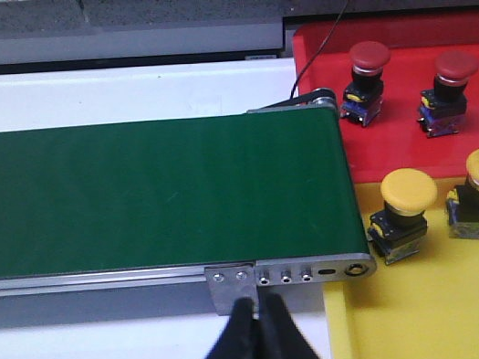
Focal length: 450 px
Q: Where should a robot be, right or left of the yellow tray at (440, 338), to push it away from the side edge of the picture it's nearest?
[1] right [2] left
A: [1]
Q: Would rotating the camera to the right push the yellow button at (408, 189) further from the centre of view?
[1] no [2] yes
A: [1]
